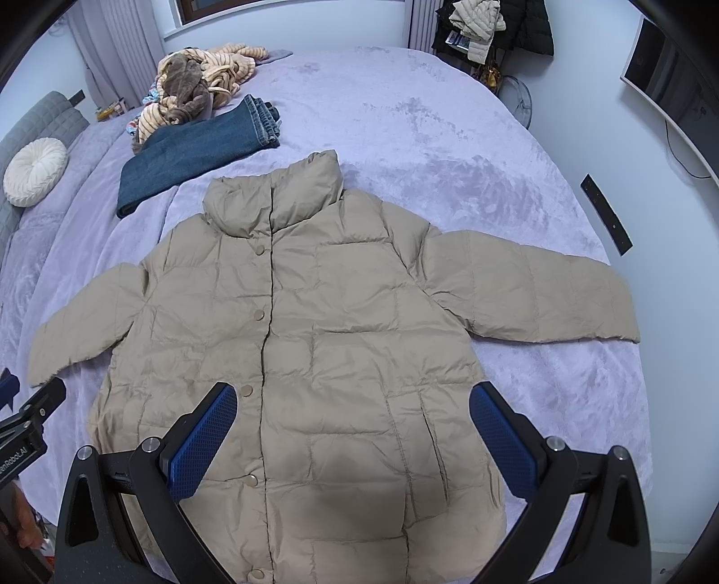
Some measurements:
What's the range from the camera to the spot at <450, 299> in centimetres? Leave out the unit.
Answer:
32.8
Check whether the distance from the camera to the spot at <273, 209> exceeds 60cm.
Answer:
no
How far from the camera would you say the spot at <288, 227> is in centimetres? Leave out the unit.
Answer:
37.3
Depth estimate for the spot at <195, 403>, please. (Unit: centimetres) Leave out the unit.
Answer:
26.9
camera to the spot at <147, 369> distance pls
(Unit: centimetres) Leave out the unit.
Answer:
29.5
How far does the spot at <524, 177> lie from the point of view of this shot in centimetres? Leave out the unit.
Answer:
44.3
